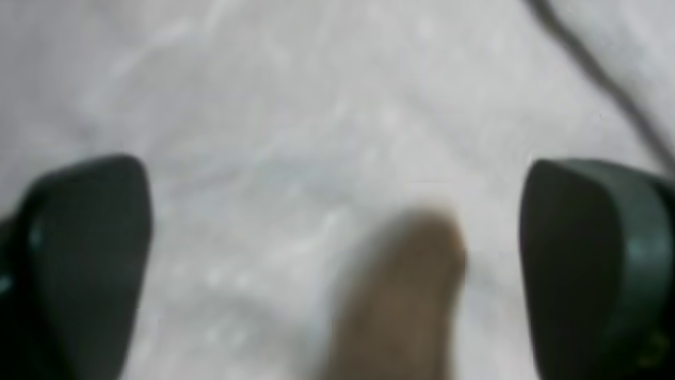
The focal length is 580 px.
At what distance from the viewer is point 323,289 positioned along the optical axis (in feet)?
0.41

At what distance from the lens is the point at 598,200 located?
7.5 cm

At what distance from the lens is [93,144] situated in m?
0.11

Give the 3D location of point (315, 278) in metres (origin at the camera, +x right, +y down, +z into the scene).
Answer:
(-0.005, 0.019, 0.123)

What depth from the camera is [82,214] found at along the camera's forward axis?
0.253ft

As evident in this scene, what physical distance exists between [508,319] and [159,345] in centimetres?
7.8

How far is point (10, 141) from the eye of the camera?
0.356ft

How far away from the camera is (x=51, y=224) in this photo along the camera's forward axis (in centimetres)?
7.0

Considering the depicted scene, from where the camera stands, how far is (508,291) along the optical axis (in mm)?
134

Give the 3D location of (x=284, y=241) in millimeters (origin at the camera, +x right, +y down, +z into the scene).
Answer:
(-11, 11, 123)

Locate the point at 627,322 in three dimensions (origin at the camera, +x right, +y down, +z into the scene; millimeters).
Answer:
(36, 16, 70)

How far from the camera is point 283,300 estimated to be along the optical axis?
0.399 ft

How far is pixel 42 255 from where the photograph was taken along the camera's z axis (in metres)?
0.07

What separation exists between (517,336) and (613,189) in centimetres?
7.1
